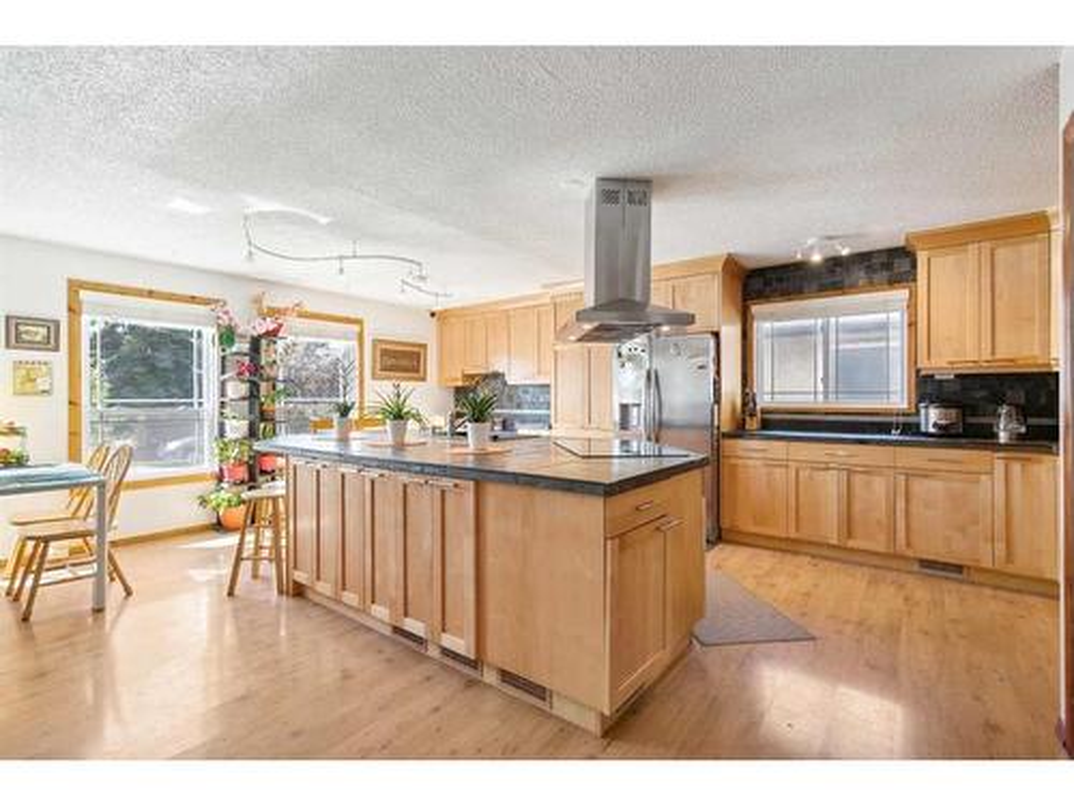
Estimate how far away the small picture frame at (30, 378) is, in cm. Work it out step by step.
Endpoints: (11, 378), (53, 378)
Real span ≈ 29.6 cm
Span in pixels = 53 − 11 = 42 px
Focal length ≈ 540 px
Distance = focal length × real span ÷ span in pixels = 540 × 29.6 ÷ 42 = 380.6 cm
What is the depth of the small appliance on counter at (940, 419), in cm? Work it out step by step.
Endpoints: (918, 419), (962, 419)
Real span ≈ 30.5 cm
Span in pixels = 962 − 918 = 44 px
Distance = focal length × real span ÷ span in pixels = 540 × 30.5 ÷ 44 = 374.3 cm
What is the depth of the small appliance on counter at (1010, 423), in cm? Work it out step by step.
Endpoints: (1008, 403), (1008, 443)
Real span ≈ 26.1 cm
Span in pixels = 443 − 403 = 40 px
Distance = focal length × real span ÷ span in pixels = 540 × 26.1 ÷ 40 = 352.4 cm
